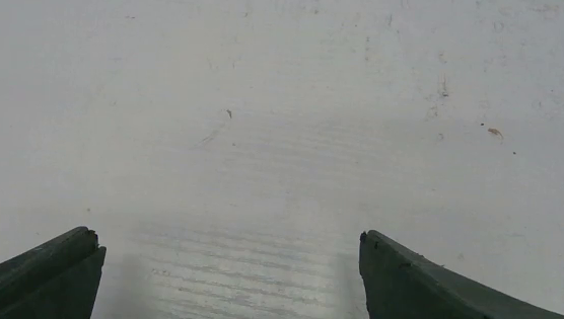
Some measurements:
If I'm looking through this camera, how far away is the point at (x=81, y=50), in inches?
8.3 in
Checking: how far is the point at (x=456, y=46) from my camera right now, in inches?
8.6 in
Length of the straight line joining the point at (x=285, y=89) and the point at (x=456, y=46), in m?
0.084 m
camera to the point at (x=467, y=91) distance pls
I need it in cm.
20.8 cm
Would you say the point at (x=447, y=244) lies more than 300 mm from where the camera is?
no
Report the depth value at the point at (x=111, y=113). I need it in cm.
19.8 cm
